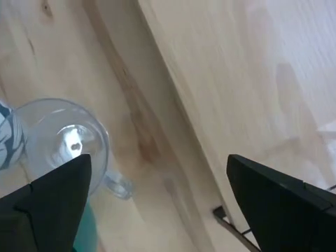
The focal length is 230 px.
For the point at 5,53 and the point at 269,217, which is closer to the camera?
the point at 269,217

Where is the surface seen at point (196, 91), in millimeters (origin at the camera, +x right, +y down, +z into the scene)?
(23, -29, 196)

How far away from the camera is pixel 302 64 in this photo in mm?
214

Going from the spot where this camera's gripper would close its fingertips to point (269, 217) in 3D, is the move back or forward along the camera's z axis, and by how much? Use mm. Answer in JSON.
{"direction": "back", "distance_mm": 26}

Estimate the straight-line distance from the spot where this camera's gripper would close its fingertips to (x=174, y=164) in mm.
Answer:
129

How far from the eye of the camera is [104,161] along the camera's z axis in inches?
8.82

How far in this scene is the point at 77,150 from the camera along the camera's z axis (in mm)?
219

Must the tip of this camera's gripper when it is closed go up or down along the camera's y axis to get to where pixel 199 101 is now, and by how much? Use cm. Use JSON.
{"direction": "up", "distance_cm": 3.9}

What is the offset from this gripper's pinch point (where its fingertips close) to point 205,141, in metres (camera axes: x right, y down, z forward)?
(0.032, -0.006, 0.087)

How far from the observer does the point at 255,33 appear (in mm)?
207

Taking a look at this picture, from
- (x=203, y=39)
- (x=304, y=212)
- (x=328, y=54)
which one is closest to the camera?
(x=304, y=212)

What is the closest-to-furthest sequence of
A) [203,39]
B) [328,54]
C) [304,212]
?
[304,212]
[203,39]
[328,54]

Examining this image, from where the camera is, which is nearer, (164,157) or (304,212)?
(304,212)

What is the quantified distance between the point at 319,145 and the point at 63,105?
240 millimetres

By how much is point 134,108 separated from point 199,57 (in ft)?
0.261

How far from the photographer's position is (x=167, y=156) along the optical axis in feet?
0.774

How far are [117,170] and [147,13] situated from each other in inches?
5.87

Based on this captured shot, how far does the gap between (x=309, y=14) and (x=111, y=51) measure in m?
0.185

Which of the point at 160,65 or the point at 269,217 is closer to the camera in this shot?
the point at 269,217

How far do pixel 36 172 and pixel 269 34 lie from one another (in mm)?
251

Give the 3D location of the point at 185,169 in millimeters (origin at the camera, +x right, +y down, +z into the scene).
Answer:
(17, 45, 239)

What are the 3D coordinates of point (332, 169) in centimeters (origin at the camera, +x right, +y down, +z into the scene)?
(14.5, 3.8, 21.6)

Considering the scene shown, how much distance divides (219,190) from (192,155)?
5.2 centimetres

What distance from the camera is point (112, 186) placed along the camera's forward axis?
22.5cm

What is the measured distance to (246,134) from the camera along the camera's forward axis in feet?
0.666

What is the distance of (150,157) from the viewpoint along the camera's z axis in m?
0.233

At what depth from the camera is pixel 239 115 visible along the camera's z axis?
202mm
